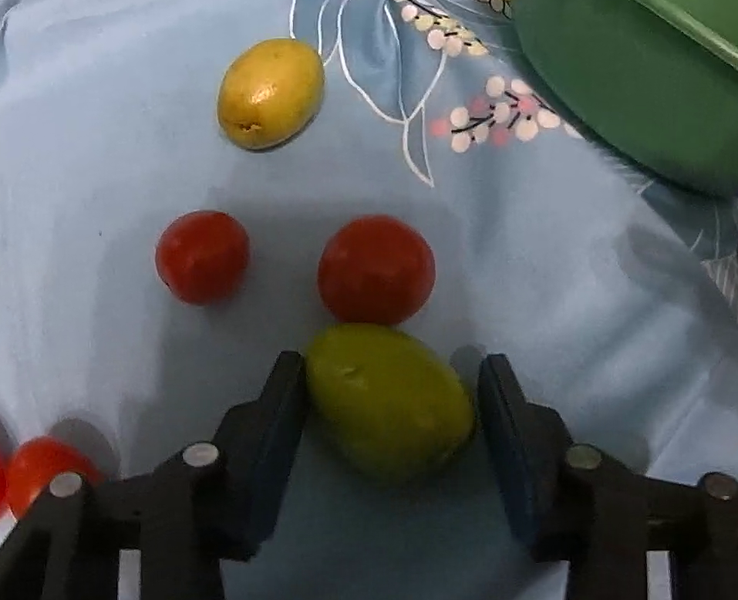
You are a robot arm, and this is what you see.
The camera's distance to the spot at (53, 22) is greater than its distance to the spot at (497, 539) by 5 centimetres.
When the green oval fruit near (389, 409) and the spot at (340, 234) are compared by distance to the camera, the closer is the green oval fruit near (389, 409).
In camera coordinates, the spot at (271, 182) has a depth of 16 centimetres.
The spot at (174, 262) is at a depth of 12 centimetres.
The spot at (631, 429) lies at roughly 10 centimetres from the camera.
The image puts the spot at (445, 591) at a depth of 10 centimetres.
